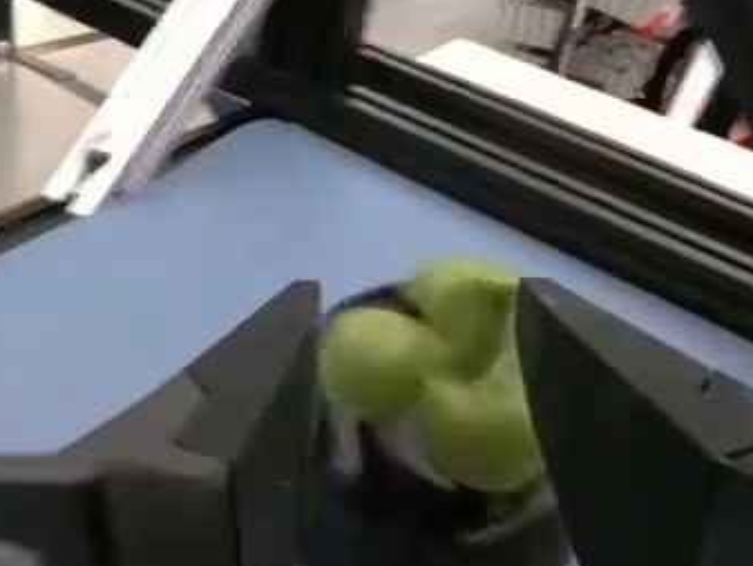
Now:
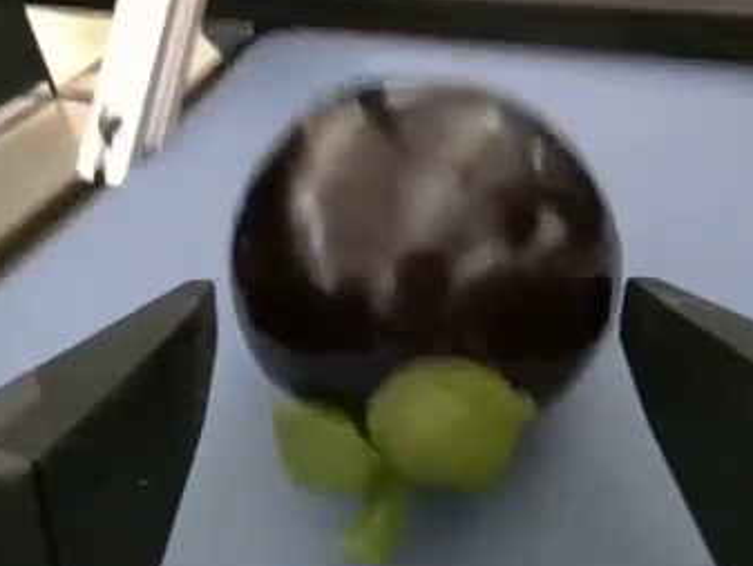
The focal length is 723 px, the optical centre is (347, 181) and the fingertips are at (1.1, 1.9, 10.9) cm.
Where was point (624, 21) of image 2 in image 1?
[573, 220]
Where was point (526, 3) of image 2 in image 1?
[497, 175]
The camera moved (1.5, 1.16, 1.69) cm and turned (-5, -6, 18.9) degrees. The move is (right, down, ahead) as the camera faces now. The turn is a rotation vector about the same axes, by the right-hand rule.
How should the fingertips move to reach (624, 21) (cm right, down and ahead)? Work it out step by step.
Same point in image 1: (573, 220)
Lens distortion: small
With the camera's turn undone = (573, 220) rotated by (5, 6, -18.9) degrees = (649, 67)
Parallax in y = 67 - 21 = 46 px
Pixels from centre = 67 - 181 = -114 px
Depth = (focal length * move down - pixels from centre * move ahead) / parallax = (723 * 1.16 - (-114) * 1.69) / 46 = (838.68 - (-192.66)) / 46 = 1031.34 / 46 = 22.4 cm
Right of the camera = (x - centre x) * depth / focal length = (624 - 347) * 22.4 / 723 = 8.6 cm
Down from the camera = (y - centre y) * depth / focal length = (21 - 181) * 22.4 / 723 = -5.0 cm
From the fingertips = (right, down, depth) - fingertips = (8.6, -5.0, 22.4) - (1.1, 1.9, 10.9) = (7.5, -6.9, 11.5) cm
If I closed now, would that point be between the fingertips? no
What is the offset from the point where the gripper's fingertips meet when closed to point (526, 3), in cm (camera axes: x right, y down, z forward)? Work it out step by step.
Same point in image 1: (497, 175)
Lens distortion: small
With the camera's turn undone = (497, 175) rotated by (5, 6, -18.9) degrees = (557, 49)
Parallax in y = 49 - 3 = 46 px
Pixels from centre = 49 - 181 = -132 px
Depth = (focal length * move down - pixels from centre * move ahead) / parallax = (723 * 1.16 - (-132) * 1.69) / 46 = (838.68 - (-223.08)) / 46 = 1061.76 / 46 = 23.1 cm
Right of the camera = (x - centre x) * depth / focal length = (526 - 347) * 23.1 / 723 = 5.7 cm
Down from the camera = (y - centre y) * depth / focal length = (3 - 181) * 23.1 / 723 = -5.7 cm
From the fingertips = (right, down, depth) - fingertips = (5.7, -5.7, 23.1) - (1.1, 1.9, 10.9) = (4.6, -7.6, 12.2) cm
If I closed now, would that point be between the fingertips? no
